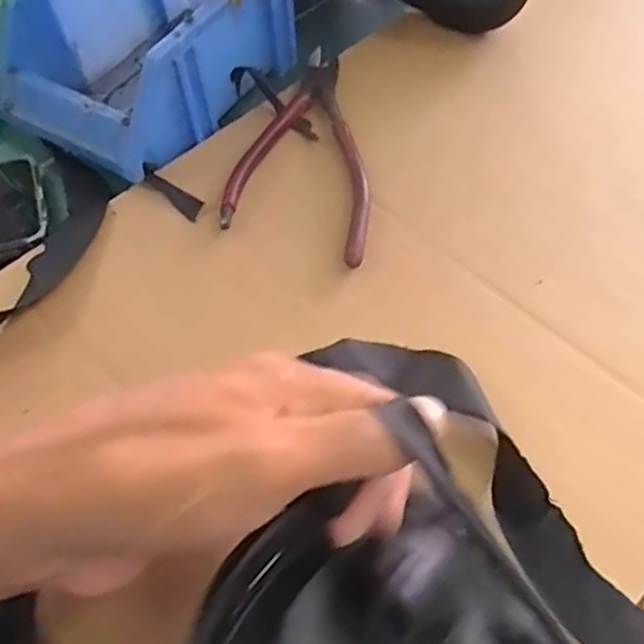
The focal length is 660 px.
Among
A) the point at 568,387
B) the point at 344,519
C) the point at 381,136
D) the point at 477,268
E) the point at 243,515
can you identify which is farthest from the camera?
the point at 381,136

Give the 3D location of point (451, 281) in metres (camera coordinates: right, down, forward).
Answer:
(0.066, -0.020, 0.335)

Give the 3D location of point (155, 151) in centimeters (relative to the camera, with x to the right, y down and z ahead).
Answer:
(-9.5, -9.7, 37.6)

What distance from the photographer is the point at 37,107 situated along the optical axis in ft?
1.287

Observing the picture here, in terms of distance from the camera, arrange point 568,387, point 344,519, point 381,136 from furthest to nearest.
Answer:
point 381,136 > point 568,387 > point 344,519

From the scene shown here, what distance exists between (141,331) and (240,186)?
3.92 inches

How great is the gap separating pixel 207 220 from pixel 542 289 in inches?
7.13

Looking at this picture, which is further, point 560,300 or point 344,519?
point 560,300

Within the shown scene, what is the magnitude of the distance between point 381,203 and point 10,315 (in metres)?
0.199

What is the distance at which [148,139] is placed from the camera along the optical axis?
36.6 centimetres

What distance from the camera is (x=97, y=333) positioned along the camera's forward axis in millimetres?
328

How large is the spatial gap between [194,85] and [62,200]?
10.2 centimetres

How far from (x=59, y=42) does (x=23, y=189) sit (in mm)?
109

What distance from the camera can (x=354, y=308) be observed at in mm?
326

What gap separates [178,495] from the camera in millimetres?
154

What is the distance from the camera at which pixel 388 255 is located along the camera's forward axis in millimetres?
342

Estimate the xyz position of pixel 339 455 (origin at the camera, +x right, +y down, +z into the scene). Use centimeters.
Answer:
(0.5, 3.5, 17.3)

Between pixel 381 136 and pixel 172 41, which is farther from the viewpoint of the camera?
pixel 381 136

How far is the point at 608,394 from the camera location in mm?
301

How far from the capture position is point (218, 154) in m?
0.384

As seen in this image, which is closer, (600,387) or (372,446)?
(372,446)

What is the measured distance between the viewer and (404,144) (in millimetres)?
393

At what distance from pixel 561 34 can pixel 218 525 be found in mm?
430
